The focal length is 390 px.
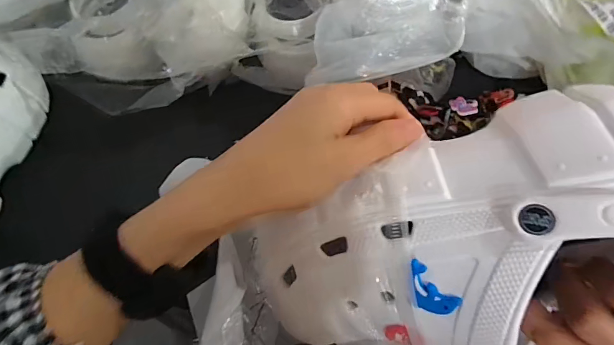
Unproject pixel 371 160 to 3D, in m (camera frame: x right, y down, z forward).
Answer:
(0.037, -0.007, 0.224)

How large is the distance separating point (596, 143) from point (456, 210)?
74 millimetres

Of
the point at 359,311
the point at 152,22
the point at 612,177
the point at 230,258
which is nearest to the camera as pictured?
the point at 612,177

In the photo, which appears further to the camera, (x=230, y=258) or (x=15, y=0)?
(x=15, y=0)

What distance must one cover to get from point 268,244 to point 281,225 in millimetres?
18

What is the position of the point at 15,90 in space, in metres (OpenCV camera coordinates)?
(-0.298, -0.084, 0.394)

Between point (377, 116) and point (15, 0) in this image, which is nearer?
point (377, 116)

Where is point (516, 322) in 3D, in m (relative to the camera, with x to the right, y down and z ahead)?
(0.101, 0.072, 0.185)

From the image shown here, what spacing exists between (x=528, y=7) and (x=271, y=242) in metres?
0.327

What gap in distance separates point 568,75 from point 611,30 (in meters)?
0.066

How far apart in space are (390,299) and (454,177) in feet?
0.253

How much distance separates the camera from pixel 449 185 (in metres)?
0.213

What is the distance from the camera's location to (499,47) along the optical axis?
1.385 ft

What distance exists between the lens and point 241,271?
26.8 cm

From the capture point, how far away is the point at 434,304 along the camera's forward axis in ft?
0.658

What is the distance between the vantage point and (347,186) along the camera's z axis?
233mm

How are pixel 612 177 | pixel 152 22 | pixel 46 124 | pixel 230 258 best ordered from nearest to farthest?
1. pixel 612 177
2. pixel 230 258
3. pixel 152 22
4. pixel 46 124

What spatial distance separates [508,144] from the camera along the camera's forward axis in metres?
0.212

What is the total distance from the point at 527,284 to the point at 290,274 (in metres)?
0.130

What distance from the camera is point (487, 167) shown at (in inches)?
8.29

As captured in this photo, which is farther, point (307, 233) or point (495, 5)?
point (495, 5)

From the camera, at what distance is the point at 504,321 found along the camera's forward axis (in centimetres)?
18.7

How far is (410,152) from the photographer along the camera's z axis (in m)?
0.231
